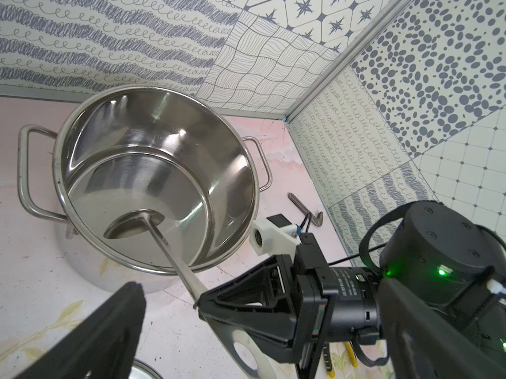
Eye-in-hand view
Identify whether the thin handle near (37, 212) is left or right of the gripper in the image. Tell me briefly.
Left, that's it.
From the camera, how far is the thin handle near (37, 212) (meters)? Tell me briefly.
0.22 m.
